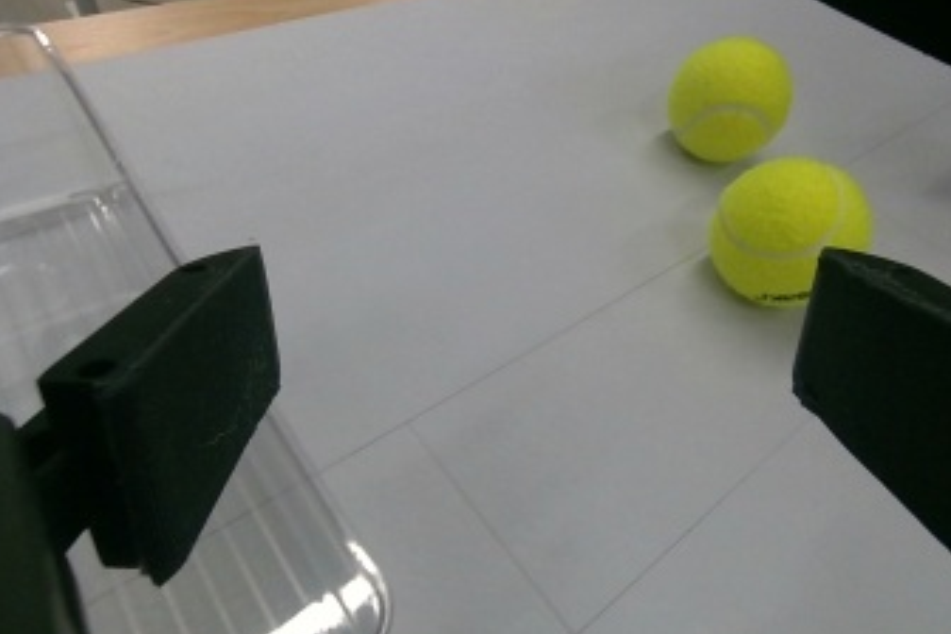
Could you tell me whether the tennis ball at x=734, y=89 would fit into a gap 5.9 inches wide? Yes
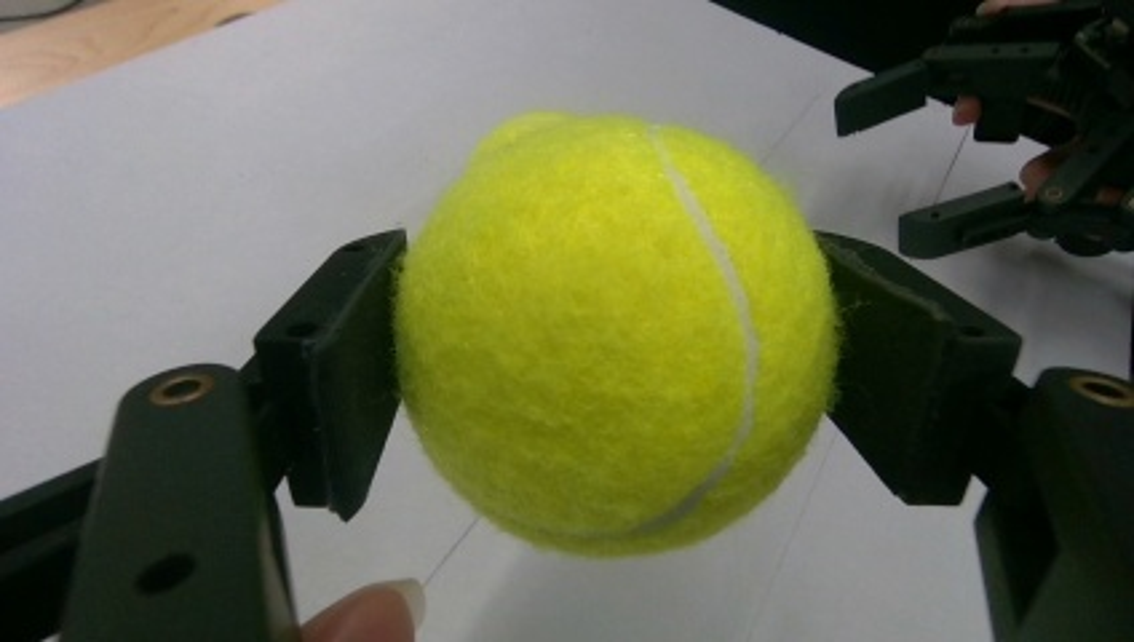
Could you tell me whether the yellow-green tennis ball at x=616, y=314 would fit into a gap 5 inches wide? Yes
